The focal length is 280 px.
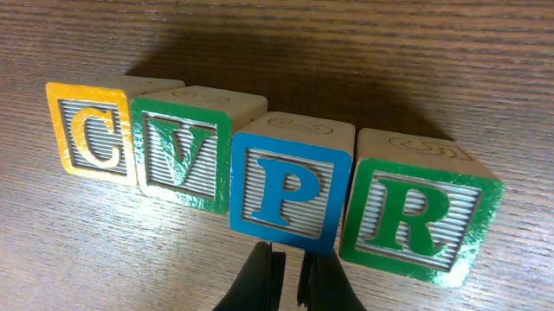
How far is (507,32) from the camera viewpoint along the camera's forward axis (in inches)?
2.92

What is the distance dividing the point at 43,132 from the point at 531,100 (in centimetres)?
19.2

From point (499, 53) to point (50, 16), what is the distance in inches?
6.24

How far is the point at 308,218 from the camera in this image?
0.073m

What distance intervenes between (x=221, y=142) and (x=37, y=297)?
0.206m

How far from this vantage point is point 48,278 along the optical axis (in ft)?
0.570

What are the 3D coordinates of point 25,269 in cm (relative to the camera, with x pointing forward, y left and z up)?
(17.8, 15.9, -7.4)

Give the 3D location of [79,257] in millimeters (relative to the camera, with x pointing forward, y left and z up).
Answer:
(158, 111, -58)

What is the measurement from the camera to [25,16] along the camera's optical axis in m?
0.115

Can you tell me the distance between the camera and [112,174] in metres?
0.089

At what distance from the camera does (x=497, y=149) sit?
8.3 cm

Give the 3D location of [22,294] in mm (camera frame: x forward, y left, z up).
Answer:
(188, 170, -94)

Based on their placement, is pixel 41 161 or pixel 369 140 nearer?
pixel 369 140

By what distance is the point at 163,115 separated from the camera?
7.6 cm

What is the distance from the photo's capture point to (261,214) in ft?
0.252

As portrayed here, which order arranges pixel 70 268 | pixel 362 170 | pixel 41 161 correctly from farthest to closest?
pixel 70 268, pixel 41 161, pixel 362 170

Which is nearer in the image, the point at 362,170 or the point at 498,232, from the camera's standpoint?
the point at 362,170

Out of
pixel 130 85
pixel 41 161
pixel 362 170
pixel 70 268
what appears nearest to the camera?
pixel 362 170

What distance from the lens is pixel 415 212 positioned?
0.065 metres

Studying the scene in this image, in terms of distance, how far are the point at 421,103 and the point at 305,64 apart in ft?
0.124

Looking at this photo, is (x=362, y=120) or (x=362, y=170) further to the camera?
(x=362, y=120)

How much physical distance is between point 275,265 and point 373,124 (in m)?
0.054
